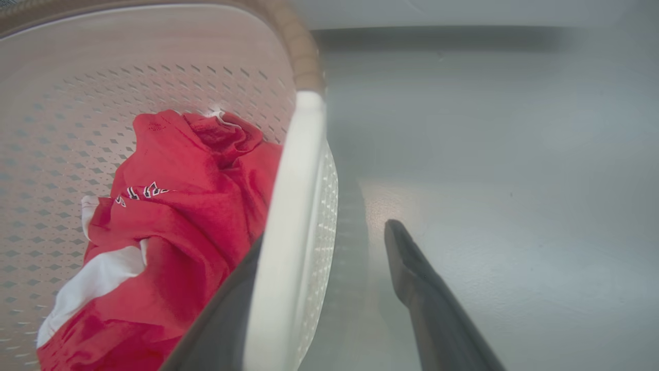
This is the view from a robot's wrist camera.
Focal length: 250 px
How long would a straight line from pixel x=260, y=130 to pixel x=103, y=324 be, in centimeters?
14.2 cm

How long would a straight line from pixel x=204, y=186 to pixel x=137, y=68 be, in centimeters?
7.9 cm

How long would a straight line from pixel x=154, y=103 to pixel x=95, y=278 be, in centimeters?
11.3 cm

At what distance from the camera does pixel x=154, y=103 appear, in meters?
0.165 m

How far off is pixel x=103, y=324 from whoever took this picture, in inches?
4.9 in

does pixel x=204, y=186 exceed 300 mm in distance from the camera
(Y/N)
N

